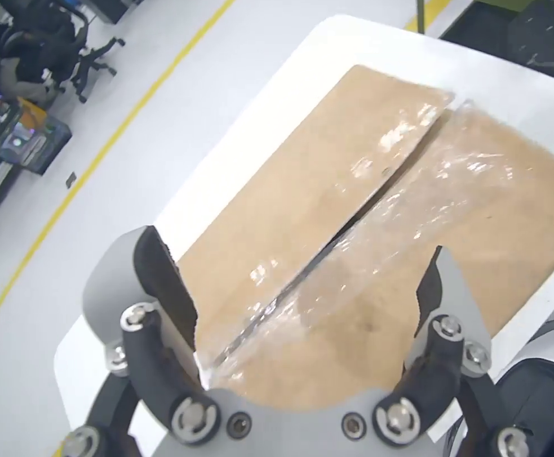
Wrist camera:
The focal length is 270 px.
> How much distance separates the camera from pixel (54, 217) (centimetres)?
212.1 centimetres
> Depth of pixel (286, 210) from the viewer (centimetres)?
25.2 centimetres
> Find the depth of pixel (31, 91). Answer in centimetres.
259.9 centimetres
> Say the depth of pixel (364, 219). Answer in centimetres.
21.4 centimetres
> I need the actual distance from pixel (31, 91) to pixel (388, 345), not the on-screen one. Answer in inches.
145.4 inches
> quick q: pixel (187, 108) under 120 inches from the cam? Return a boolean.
True
